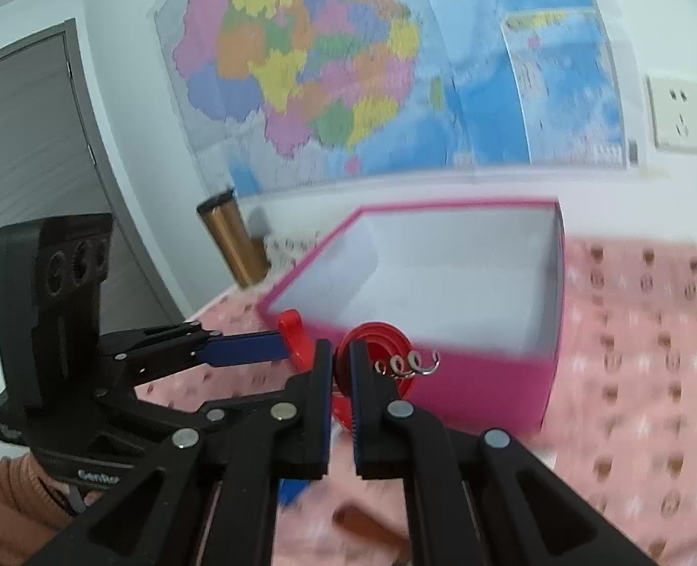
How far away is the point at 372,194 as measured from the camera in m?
0.493

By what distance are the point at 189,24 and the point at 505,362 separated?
840 millimetres

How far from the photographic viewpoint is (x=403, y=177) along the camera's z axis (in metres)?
0.444

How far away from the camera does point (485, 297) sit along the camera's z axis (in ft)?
1.220

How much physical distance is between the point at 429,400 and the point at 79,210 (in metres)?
1.541

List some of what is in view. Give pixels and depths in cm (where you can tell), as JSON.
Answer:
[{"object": "copper flask", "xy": [234, 239], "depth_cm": 58.3}, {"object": "pink dotted cloth", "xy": [660, 357]}, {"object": "pink box", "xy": [480, 383], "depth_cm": 20.1}, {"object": "small metal wire clip", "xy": [409, 362]}]

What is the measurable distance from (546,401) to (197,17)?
0.858 meters

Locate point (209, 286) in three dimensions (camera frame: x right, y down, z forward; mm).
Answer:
(-549, 16, 1163)

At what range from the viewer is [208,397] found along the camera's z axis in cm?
37.1

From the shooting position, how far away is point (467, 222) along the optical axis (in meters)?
0.388

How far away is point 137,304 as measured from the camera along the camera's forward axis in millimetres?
1278

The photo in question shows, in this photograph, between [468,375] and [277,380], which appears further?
[277,380]

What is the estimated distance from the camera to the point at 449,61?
0.993ft

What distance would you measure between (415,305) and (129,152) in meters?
1.300

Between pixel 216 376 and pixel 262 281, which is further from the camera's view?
pixel 262 281

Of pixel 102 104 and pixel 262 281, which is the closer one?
pixel 262 281

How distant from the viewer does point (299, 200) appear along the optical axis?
0.598m

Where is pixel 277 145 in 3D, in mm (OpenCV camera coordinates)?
(-135, -260, 547)
